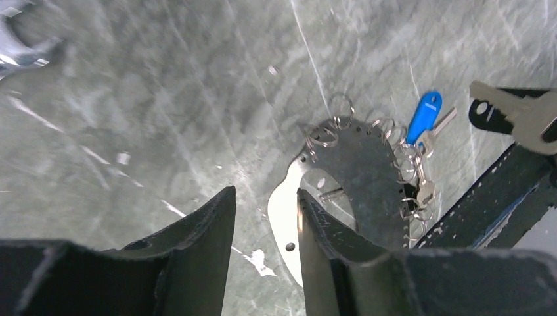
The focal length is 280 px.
> From the gripper camera's point of view, where exactly is the silver key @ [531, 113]? Please answer with x, y, z in cm using the axes x right, y down, z forward.
(11.0, -2.0, 12.1)
> Work out the vector from the gripper's fingertips to the blue tag, giving x, y, z in cm along the camera axes x right, y down, z forward.
(13.3, -6.3, 8.5)
